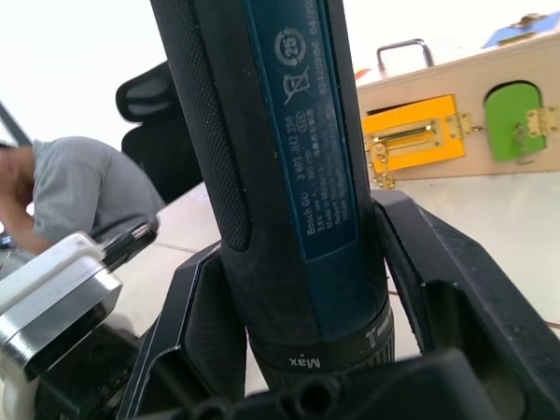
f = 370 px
Pixel (x=436, y=252) has a depth from the camera of 2.4 inches.
Pixel (x=494, y=44) has a depth from the camera of 13.4 inches.
Pixel (x=287, y=350) has a depth from the camera of 3.1 inches.
Pixel (x=522, y=121) has a depth from the camera of 13.3 inches.
